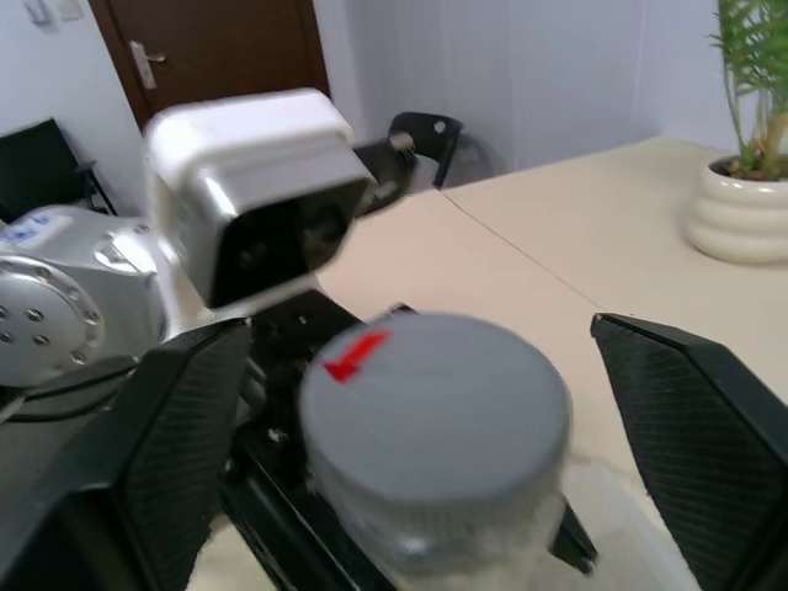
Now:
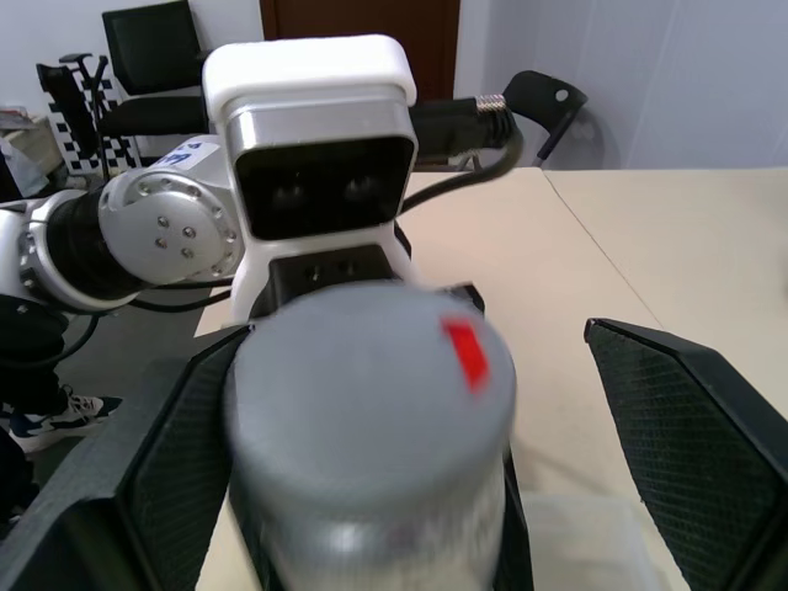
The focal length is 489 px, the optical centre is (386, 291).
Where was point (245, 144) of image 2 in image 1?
moved
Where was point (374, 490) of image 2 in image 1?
moved
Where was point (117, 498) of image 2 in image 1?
on the gripper
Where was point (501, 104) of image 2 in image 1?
moved
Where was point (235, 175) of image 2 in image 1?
on the gripper
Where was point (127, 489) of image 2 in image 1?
on the gripper
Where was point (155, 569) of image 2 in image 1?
on the gripper
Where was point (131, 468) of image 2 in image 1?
on the gripper
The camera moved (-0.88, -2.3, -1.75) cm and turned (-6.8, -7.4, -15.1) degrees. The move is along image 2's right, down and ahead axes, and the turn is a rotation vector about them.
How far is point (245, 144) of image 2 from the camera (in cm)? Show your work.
Same point in image 1: it moved, so can't triangulate
Depth ≈ 10.1 cm
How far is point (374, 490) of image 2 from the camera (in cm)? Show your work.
Same point in image 1: it moved, so can't triangulate
Depth ≈ 6.8 cm
